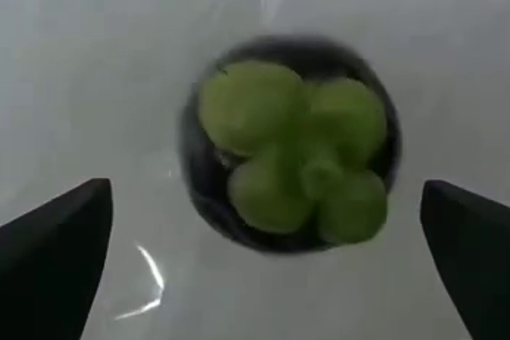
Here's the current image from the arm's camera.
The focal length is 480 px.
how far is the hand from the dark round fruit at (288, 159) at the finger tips 2.5 cm
